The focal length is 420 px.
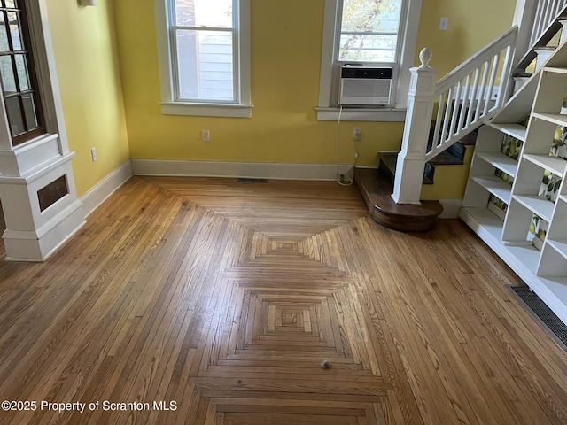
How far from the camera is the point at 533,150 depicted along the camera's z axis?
2.82m

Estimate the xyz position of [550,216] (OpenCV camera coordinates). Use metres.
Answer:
(1.64, 0.02, 2.58)

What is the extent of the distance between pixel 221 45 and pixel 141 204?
1.75 metres

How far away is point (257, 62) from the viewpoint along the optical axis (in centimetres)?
419

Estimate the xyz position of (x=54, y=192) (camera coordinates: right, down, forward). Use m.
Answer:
(-1.63, -0.14, 2.98)

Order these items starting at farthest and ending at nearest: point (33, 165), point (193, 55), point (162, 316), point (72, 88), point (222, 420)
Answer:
point (193, 55), point (72, 88), point (33, 165), point (162, 316), point (222, 420)

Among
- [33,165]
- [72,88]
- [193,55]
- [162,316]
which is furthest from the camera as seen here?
[193,55]

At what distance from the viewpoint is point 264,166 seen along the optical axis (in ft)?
15.1

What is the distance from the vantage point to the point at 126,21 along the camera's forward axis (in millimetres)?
4066

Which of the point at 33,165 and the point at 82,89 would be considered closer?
the point at 33,165

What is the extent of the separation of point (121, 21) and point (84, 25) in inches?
27.6

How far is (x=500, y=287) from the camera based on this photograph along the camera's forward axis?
8.85ft

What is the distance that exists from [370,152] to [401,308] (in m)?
2.41

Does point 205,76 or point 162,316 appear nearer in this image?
point 162,316

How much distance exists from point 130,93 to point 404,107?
2.83m

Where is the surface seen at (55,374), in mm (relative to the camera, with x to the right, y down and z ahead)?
(-1026, 731, 1890)

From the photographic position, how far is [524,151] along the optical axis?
2.83m

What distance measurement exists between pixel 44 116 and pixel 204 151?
1.80m

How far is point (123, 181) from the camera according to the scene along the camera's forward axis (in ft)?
14.3

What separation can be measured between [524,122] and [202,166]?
308 cm

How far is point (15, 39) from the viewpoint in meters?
2.67

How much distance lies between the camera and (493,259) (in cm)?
305
